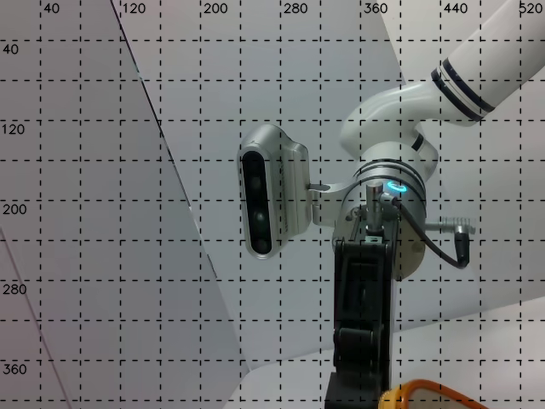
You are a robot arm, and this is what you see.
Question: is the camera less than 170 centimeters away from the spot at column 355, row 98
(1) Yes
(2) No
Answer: (1) Yes

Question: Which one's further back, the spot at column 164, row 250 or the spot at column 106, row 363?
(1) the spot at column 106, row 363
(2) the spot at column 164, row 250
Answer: (2) the spot at column 164, row 250

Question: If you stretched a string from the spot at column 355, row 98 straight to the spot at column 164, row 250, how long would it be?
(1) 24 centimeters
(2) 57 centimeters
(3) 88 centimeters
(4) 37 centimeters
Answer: (4) 37 centimeters

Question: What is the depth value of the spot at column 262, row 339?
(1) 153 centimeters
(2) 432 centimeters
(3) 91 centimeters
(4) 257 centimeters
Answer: (3) 91 centimeters

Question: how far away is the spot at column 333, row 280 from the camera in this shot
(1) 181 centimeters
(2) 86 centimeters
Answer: (2) 86 centimeters

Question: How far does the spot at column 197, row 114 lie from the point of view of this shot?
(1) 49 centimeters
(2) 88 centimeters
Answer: (2) 88 centimeters

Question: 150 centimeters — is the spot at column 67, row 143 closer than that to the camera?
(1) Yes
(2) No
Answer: (1) Yes

